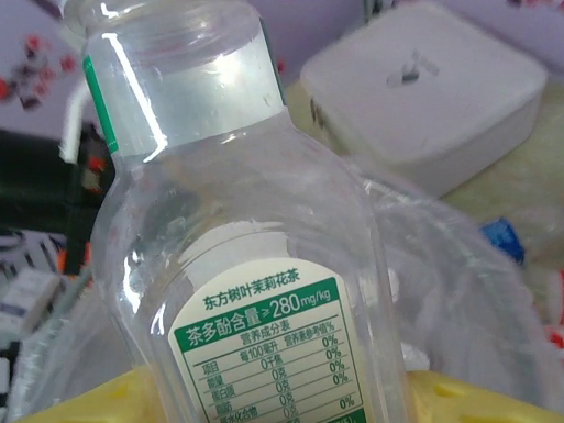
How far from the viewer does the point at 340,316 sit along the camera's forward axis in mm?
71

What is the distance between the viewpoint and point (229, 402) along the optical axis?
0.07m

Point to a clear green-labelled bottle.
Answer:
(255, 292)

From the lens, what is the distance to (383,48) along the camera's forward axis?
0.59 meters

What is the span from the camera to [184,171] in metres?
0.08

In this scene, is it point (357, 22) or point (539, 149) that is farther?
point (357, 22)

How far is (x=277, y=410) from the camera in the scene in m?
0.07

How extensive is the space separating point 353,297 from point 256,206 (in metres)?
0.02

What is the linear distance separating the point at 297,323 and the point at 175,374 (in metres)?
0.02

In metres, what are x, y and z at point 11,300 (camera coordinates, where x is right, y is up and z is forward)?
(-0.395, -0.130, 0.615)

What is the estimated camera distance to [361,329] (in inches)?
2.89

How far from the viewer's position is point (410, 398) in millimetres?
75

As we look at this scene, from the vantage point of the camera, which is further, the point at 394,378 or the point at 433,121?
the point at 433,121

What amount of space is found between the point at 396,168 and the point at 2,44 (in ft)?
1.65

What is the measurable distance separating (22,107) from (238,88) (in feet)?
2.03

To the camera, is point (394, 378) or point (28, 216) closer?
point (394, 378)

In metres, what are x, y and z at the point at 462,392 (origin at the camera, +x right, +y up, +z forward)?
(0.033, -0.033, 0.076)

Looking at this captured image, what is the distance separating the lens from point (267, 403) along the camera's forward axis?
68 millimetres
